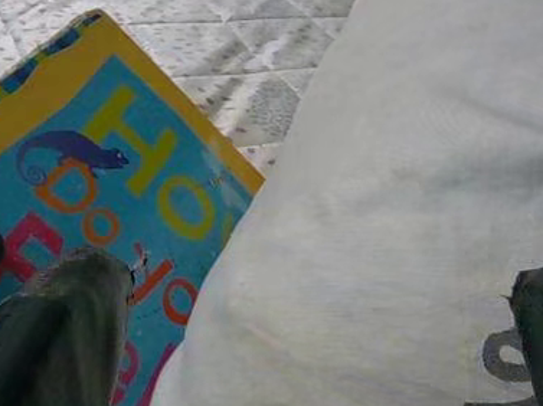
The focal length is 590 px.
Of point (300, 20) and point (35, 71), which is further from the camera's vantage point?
point (300, 20)

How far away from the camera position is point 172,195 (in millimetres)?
268

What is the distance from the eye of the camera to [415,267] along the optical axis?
15.7cm

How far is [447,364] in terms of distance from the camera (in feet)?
0.464

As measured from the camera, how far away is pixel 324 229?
178 millimetres

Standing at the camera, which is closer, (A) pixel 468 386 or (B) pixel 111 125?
(A) pixel 468 386

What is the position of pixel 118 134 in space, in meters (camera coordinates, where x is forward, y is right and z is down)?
(0.259, -0.066, -0.029)

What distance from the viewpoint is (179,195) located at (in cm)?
27.1

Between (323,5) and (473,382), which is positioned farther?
(323,5)

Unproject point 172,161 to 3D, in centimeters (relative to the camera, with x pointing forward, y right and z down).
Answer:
(27.6, -4.6, -1.9)

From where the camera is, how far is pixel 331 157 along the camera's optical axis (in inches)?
8.11

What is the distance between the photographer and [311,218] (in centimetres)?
18.5

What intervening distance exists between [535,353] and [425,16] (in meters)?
0.212

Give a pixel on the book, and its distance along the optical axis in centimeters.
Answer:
(91,160), 24.3 centimeters

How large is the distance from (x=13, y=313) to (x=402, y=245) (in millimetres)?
115

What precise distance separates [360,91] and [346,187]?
0.068m

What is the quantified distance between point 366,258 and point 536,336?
0.239 ft

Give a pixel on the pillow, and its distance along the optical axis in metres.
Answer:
(393,274), 0.158 metres

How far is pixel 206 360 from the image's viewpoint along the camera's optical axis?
0.569 feet
